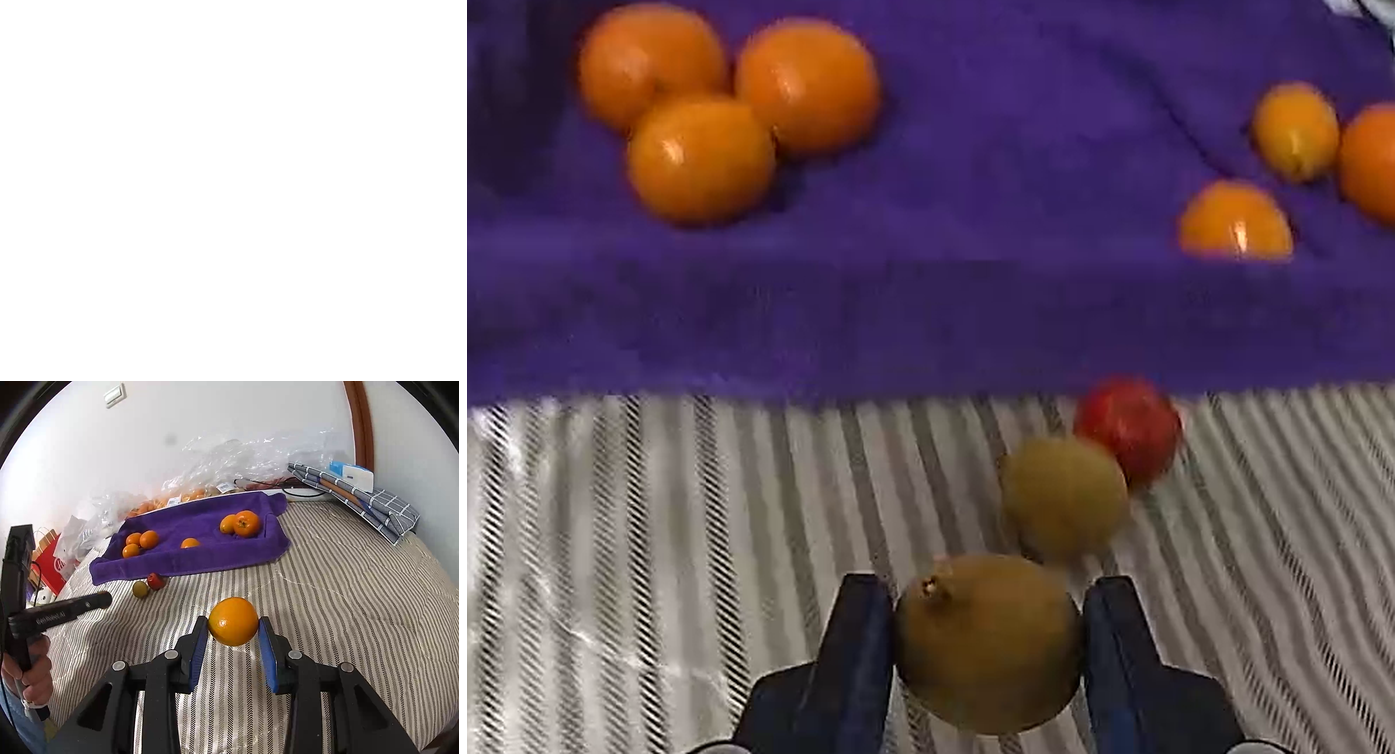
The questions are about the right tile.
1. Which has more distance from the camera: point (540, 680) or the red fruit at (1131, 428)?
the red fruit at (1131, 428)
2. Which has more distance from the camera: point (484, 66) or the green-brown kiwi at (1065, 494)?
point (484, 66)
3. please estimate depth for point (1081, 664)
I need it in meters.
0.109 meters
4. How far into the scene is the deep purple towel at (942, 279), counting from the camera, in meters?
0.176 meters
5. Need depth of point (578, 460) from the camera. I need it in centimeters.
17.1 centimeters
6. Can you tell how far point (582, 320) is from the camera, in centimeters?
16.4 centimeters
